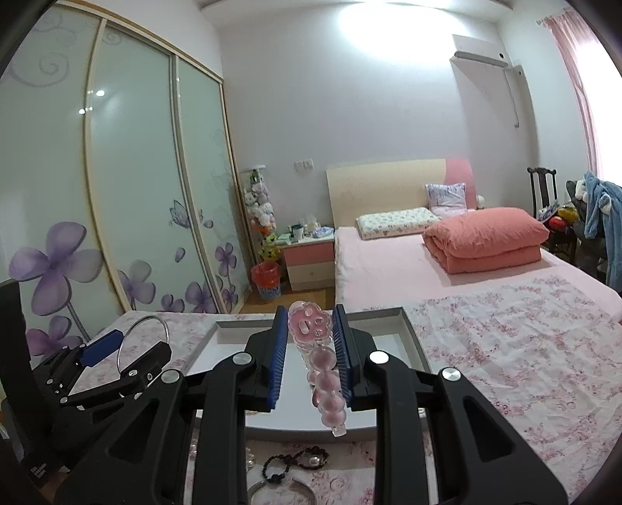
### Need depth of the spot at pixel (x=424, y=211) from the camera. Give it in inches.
77 inches

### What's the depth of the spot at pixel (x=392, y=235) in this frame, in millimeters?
1770 millimeters

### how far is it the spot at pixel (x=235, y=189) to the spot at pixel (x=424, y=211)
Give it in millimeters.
1795 millimeters

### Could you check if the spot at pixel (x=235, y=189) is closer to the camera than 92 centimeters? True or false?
false

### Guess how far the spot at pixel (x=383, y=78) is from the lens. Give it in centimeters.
183 centimeters

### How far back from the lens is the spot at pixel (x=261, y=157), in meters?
2.20 meters

